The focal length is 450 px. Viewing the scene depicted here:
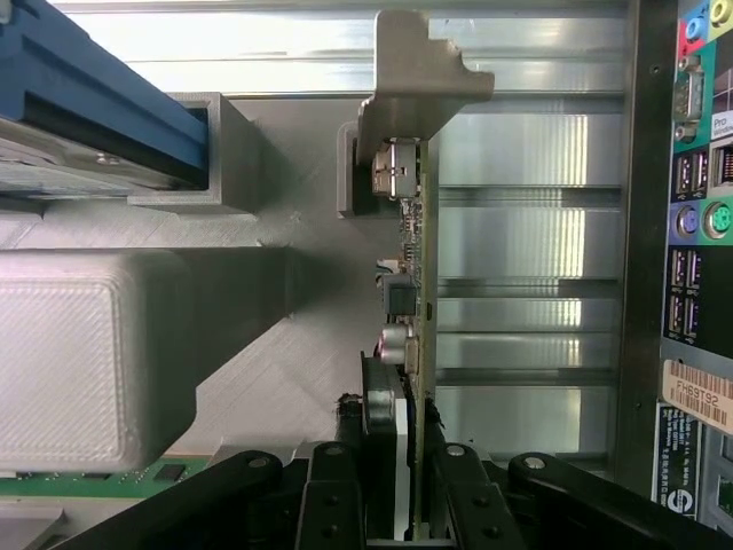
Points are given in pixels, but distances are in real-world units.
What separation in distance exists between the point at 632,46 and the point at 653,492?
0.182 m

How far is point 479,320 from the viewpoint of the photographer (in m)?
0.200

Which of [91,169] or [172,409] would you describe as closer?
[172,409]

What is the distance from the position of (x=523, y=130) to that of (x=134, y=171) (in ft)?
0.500

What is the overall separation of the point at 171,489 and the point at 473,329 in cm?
14.3

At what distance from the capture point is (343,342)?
19.7 cm

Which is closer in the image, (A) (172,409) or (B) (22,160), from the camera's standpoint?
(A) (172,409)

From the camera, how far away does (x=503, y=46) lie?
0.190 meters

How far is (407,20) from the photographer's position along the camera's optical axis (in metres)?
0.067

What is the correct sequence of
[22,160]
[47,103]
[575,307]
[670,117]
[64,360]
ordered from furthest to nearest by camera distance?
1. [575,307]
2. [670,117]
3. [22,160]
4. [47,103]
5. [64,360]

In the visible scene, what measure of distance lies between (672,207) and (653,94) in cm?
4.4

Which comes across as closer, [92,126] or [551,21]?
[92,126]

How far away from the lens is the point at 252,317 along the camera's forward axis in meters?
0.130

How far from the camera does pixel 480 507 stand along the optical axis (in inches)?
3.19

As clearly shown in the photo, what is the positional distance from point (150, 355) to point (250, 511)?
53 mm

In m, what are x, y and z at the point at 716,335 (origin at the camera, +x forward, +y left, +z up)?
(0.153, -0.120, -0.019)

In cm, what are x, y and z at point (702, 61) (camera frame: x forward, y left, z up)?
(15.8, -12.0, 7.8)

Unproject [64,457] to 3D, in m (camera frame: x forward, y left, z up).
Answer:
(0.055, 0.037, -0.022)

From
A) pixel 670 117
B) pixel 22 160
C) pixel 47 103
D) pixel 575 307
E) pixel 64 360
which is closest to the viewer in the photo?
pixel 64 360

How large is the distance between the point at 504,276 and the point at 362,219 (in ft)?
0.221

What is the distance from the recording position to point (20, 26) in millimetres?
74

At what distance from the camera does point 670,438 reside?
18.4 cm

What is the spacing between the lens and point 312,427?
7.89 inches
